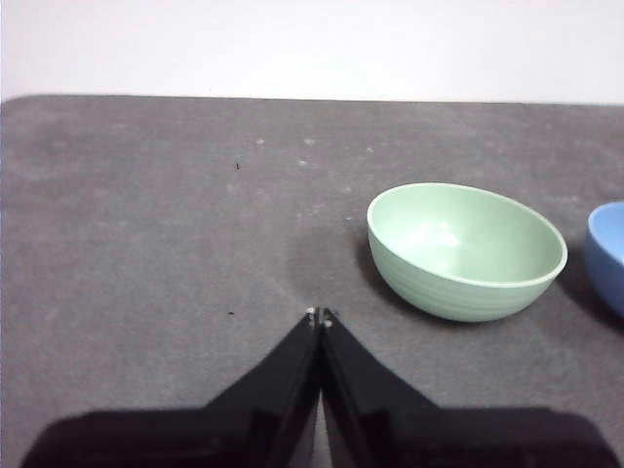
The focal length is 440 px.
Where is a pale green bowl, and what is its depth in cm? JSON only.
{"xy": [466, 253], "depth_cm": 36.4}
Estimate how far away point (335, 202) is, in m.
0.454
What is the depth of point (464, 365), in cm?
28.1
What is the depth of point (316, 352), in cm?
11.1
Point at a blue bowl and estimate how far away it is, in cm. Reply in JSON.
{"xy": [605, 223], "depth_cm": 35.6}
